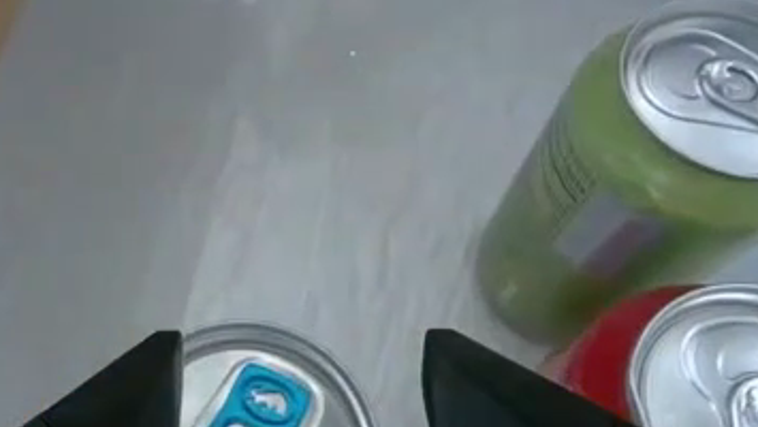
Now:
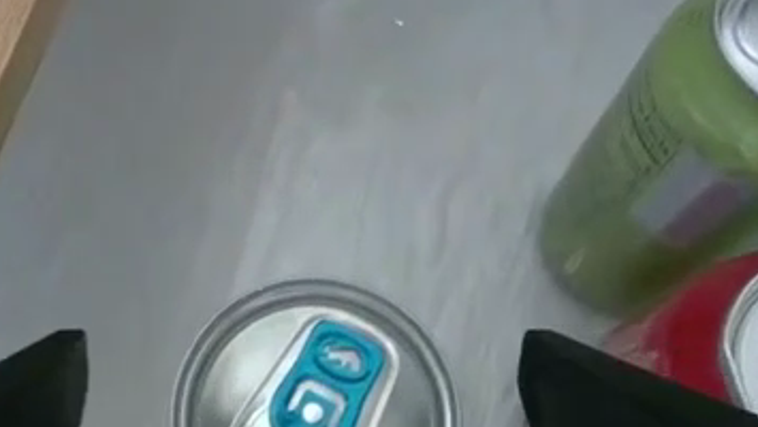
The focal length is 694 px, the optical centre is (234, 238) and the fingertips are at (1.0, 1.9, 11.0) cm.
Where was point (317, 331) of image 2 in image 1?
[244, 375]
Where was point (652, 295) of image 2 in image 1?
[577, 326]
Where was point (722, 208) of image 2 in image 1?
[635, 244]
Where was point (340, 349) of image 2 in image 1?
[266, 392]
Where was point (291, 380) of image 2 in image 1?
[219, 423]
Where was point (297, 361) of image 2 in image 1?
[225, 405]
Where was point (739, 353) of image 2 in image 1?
[644, 384]
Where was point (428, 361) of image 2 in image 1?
[351, 402]
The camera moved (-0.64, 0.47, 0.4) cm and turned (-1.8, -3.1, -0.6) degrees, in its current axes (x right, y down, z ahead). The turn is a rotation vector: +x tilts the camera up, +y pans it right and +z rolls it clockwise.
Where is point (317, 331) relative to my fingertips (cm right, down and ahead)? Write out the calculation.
In image 1: (244, 375)
Lens distortion: small
With the camera's turn undone = (244, 375) rotated by (1.8, 3.1, 0.6) degrees = (280, 353)
Shift in x = 280 - 317 = -37 px
Pixels from centre = 280 - 234 = 46 px
Depth = (focal length · move right - pixels from centre · move ahead) / shift = (694 · (-0.64) - 46 · 0.4) / (-37) = (-444.16 - 18.4) / (-37) = -462.56 / (-37) = 12.5 cm
Right of the camera = (x - centre x) · depth / focal length = (317 - 234) · 12.5 / 694 = 1.5 cm
Down from the camera = (y - centre y) · depth / focal length = (331 - 238) · 12.5 / 694 = 1.7 cm
From the fingertips = (right, down, depth) - fingertips = (1.5, 1.7, 12.5) - (1.0, 1.9, 11.0) = (0.5, -0.2, 1.5) cm
Is that point where the fingertips would close? no
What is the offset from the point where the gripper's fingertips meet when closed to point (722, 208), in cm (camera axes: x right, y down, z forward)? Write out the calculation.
In image 1: (635, 244)
Lens distortion: small
With the camera's turn undone = (635, 244) rotated by (1.8, 3.1, 0.6) degrees = (687, 227)
Shift in x = 687 - 722 = -35 px
Pixels from centre = 687 - 234 = 453 px
Depth = (focal length · move right - pixels from centre · move ahead) / shift = (694 · (-0.64) - 453 · 0.4) / (-35) = (-444.16 - 181.2) / (-35) = -625.36 / (-35) = 17.9 cm
Right of the camera ≈ 12.8 cm
Down from the camera ≈ -0.8 cm
From the fingertips = (right, down, depth) - fingertips = (12.8, -0.8, 17.9) - (1.0, 1.9, 11.0) = (11.8, -2.7, 6.9) cm
Is that point where the fingertips would close? no
